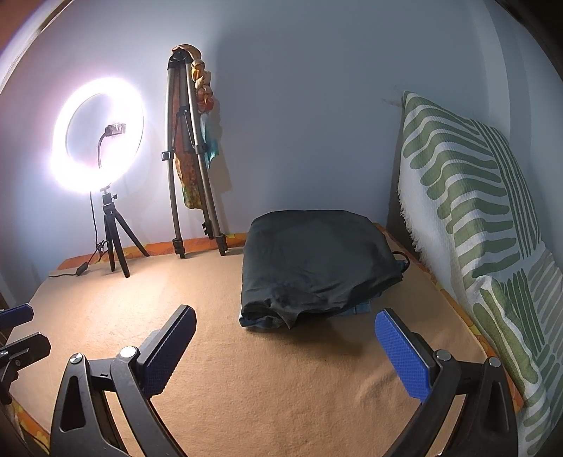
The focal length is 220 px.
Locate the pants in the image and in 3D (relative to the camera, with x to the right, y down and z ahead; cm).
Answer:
(317, 260), at (5.4, 3.0, 33.0)

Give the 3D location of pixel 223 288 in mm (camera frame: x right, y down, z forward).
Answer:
(-108, 87, 384)

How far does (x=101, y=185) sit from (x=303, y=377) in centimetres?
53.3

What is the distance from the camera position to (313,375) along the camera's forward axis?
0.232 metres

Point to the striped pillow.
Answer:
[475,218]

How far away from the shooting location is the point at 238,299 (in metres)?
0.358

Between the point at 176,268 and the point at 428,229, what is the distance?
603 mm

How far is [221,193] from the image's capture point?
548mm

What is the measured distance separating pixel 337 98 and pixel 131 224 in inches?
26.62

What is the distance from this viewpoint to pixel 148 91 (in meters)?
0.363

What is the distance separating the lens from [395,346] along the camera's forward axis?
7.6cm

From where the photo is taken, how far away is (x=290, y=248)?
0.359 meters

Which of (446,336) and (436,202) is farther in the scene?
(436,202)

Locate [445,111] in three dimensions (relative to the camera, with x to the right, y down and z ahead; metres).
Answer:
(0.455, -0.360, 0.390)

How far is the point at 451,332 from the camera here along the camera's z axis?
256 mm

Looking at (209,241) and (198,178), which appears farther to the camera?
(209,241)

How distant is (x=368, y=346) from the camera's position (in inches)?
10.33

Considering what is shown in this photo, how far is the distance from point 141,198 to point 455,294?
31.78 inches

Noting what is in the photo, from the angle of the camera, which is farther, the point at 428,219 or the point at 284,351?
the point at 428,219
